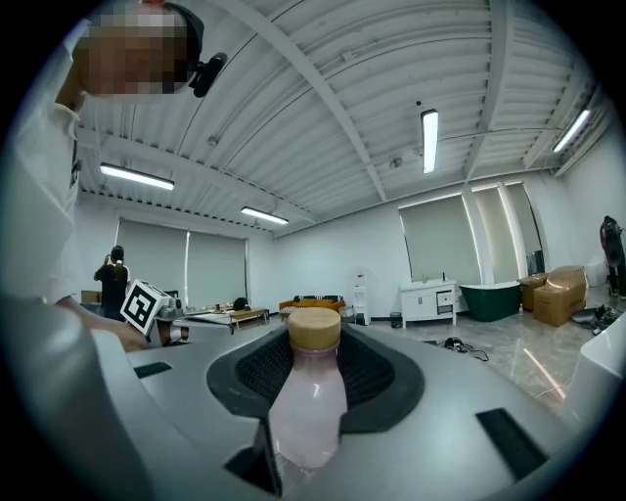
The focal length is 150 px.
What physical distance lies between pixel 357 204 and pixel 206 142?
3.249 metres

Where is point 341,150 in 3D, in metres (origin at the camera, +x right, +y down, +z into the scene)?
(0.407, -1.479, 1.888)

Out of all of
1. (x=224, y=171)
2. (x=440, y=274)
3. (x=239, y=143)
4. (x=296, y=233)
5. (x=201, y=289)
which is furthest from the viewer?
(x=296, y=233)

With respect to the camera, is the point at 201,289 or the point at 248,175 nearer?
the point at 248,175

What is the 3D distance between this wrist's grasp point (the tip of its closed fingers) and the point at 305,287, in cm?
439.1

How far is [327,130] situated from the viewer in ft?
5.093

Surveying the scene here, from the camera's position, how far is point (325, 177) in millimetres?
2531

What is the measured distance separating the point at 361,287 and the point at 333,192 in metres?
2.186

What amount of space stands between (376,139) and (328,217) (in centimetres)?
240.9

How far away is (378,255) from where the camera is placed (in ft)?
10.940

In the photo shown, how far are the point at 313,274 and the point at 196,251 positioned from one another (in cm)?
334.1

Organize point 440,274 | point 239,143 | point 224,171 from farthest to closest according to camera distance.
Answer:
point 440,274, point 224,171, point 239,143

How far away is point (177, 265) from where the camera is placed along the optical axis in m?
2.922

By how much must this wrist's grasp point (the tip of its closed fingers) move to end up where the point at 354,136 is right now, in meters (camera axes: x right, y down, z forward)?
(0.498, -1.445, 1.381)

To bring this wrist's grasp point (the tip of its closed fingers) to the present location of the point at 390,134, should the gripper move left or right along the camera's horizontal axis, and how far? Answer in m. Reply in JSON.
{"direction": "right", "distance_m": 1.060}

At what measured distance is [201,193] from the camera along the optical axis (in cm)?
242.7

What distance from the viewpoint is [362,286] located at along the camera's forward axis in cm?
319.8

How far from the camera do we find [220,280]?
3762 mm

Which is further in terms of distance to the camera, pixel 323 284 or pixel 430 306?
pixel 323 284

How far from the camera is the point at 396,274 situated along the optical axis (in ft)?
10.029

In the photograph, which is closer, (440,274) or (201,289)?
(440,274)

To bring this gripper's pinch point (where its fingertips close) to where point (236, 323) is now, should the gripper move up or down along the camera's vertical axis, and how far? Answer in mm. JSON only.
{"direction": "down", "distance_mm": 1769}

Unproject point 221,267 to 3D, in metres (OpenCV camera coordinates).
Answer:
(-2.670, 0.471, 3.841)

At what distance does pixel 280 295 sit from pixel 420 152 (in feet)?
17.258

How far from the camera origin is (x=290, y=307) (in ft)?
12.812

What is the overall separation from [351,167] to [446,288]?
269.1 cm

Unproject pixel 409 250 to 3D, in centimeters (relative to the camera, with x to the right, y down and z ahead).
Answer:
(213.8, -0.8, 297.1)
